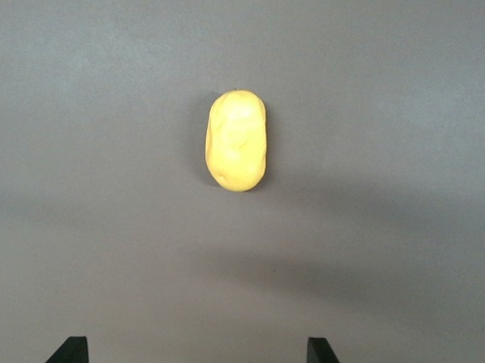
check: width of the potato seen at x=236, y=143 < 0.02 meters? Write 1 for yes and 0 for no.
0
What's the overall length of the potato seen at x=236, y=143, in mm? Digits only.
86
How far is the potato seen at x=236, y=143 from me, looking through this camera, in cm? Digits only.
30.8
